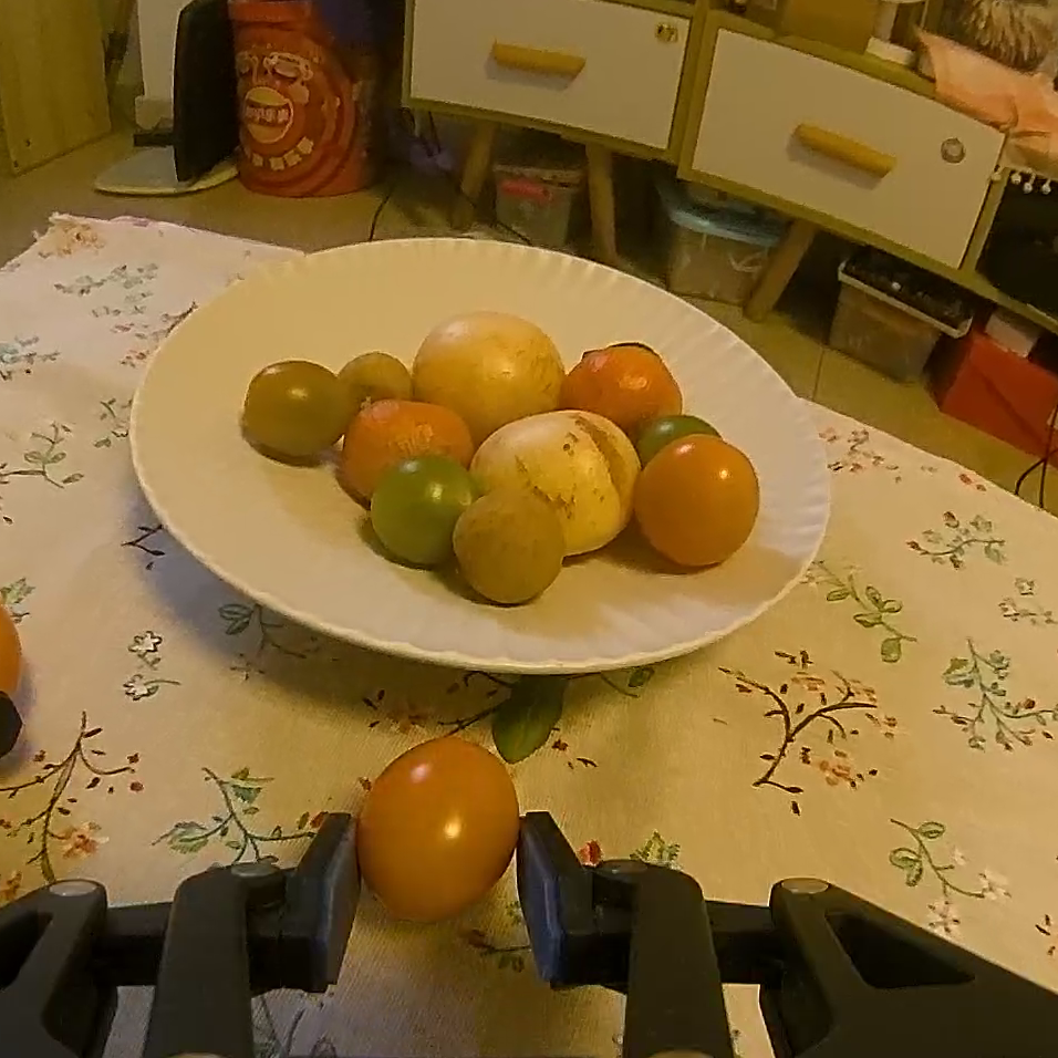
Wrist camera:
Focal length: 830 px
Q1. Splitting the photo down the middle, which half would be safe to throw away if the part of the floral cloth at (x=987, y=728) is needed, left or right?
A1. left

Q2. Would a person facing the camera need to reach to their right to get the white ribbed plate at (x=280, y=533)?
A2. yes

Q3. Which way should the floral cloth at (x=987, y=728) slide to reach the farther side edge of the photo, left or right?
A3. left

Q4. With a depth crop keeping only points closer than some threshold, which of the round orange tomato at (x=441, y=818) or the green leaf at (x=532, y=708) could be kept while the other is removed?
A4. the round orange tomato

